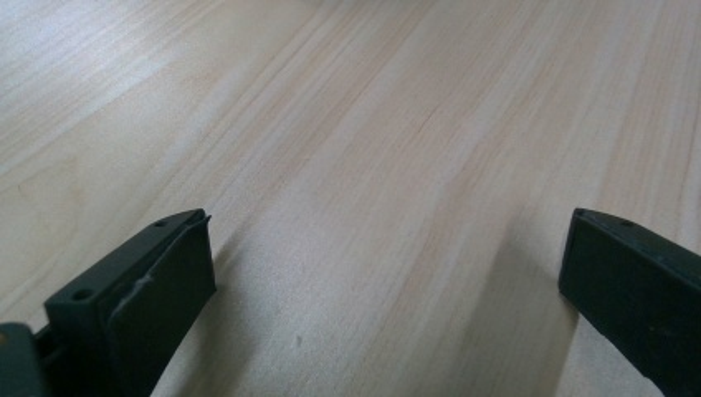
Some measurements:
[request] Along the viewing direction, how far away is the surface at (309,196)?
[A] 0.110 m
[B] 0.057 m
[reply] A
[request] Next: the surface at (91,348) or the surface at (506,110), which is closer to the camera?
[A] the surface at (91,348)
[B] the surface at (506,110)
[reply] A
[request] is the camera less than 0.07 m away from the surface at (334,270)
[A] Yes
[B] No
[reply] B
[request] If you stretched a string from the surface at (432,187) straight to the surface at (57,282), how long would it be?
[A] 0.227 m
[B] 0.054 m
[C] 0.466 m
[D] 0.110 m
[reply] D
[request] How far is the surface at (432,187) from where the picture was taken?
[A] 0.111 m
[B] 0.210 m
[reply] A
[request] Estimate the camera's range to the surface at (57,282).
[A] 0.149 m
[B] 0.065 m
[C] 0.098 m
[reply] C
